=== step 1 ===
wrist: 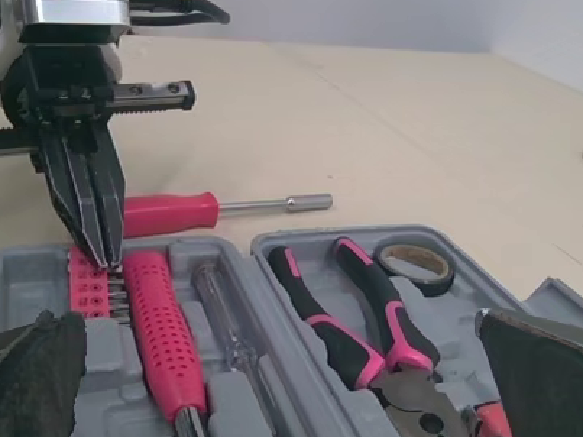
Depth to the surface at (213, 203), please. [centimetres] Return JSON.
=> {"value_cm": 33.7}
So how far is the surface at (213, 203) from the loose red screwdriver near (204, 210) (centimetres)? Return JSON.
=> {"value_cm": 0.8}
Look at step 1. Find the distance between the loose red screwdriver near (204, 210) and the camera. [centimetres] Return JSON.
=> {"value_cm": 33.3}
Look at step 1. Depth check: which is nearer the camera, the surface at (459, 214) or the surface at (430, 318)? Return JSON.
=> {"value": "surface at (430, 318)"}
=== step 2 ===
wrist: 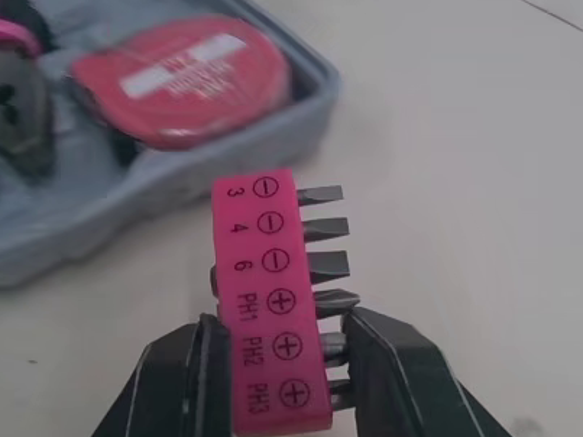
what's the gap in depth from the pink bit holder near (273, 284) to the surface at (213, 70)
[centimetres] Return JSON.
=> {"value_cm": 7.4}
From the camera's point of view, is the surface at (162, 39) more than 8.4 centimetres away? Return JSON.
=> {"value": true}
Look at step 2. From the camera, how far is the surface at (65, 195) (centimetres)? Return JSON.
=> {"value_cm": 15.7}
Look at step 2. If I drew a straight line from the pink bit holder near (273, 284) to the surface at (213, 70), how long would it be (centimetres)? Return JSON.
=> {"value_cm": 9.4}
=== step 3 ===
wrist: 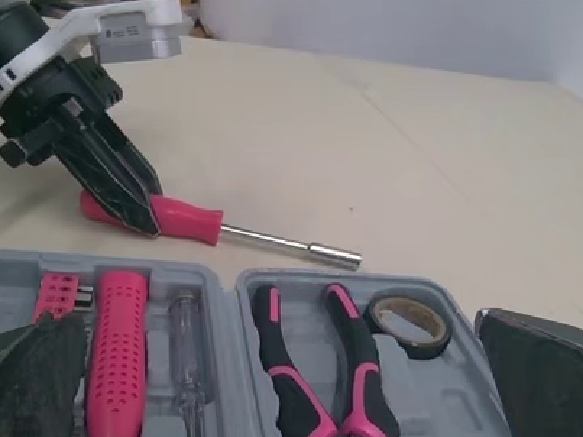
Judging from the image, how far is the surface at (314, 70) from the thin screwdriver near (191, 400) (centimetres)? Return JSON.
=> {"value_cm": 55.6}
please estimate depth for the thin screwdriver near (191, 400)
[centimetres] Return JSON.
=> {"value_cm": 22.2}
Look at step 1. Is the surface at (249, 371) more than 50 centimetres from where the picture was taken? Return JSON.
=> {"value": false}
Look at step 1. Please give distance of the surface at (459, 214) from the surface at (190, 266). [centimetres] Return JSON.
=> {"value_cm": 21.9}
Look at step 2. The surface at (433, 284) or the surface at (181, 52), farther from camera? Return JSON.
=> {"value": "surface at (181, 52)"}
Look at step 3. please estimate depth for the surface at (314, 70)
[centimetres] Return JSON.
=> {"value_cm": 71.2}
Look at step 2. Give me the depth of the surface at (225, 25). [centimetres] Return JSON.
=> {"value_cm": 18.6}
